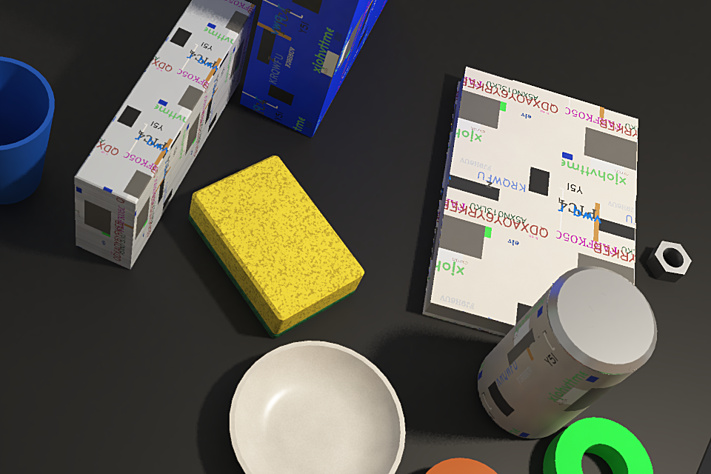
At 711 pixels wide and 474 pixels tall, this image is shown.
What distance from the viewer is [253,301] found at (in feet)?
2.001

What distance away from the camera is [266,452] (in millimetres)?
572

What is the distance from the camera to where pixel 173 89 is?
58.9cm

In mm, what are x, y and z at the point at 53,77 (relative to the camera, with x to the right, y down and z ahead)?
(-211, -111, 672)

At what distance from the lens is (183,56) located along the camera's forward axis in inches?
23.75

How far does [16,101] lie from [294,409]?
0.259 meters

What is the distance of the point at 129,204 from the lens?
21.54 inches

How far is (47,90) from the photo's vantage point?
574 mm

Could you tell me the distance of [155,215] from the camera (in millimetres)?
616

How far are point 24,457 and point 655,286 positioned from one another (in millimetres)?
448

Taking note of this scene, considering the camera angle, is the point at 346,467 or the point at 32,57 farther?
the point at 32,57

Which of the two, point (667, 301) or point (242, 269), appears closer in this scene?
point (242, 269)

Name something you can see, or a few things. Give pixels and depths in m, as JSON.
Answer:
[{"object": "book", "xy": [527, 200], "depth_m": 0.693}, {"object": "sponge", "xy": [275, 245], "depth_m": 0.612}]

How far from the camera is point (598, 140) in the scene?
2.423ft

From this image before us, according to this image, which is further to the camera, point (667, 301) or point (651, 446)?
point (667, 301)

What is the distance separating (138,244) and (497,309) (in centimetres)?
23.8

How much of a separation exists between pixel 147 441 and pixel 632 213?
0.384 meters

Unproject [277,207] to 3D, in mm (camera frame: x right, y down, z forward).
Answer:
(-51, -19, 626)
